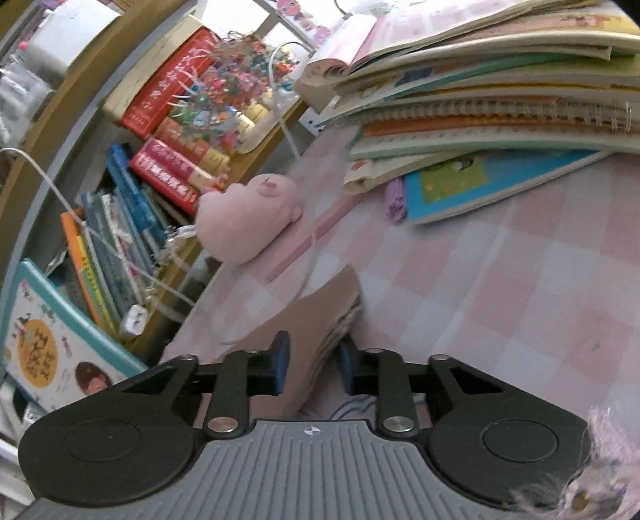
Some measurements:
The z-distance from the camera to the large picture book at column 92, row 362 is 33 centimetres.
Side to side, the width of the pink plush at column 239, row 221 is about 7 centimetres.
Looking at the pink plush at column 239, row 221 and the pink cloth at column 525, row 287, the camera sits closer to the pink cloth.
